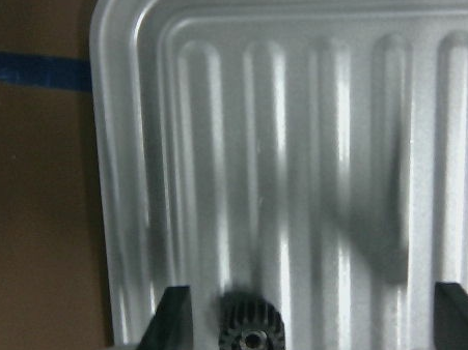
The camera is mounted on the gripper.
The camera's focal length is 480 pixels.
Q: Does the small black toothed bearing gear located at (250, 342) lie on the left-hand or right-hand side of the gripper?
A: Left
